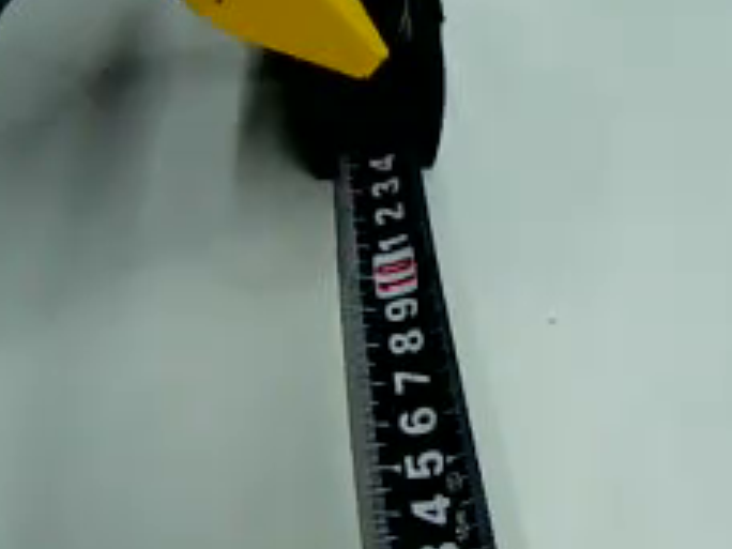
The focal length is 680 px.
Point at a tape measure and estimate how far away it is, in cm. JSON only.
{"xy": [428, 534], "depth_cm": 12.7}
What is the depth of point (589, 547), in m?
0.137
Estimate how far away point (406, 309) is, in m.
0.154
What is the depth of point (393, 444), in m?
0.137
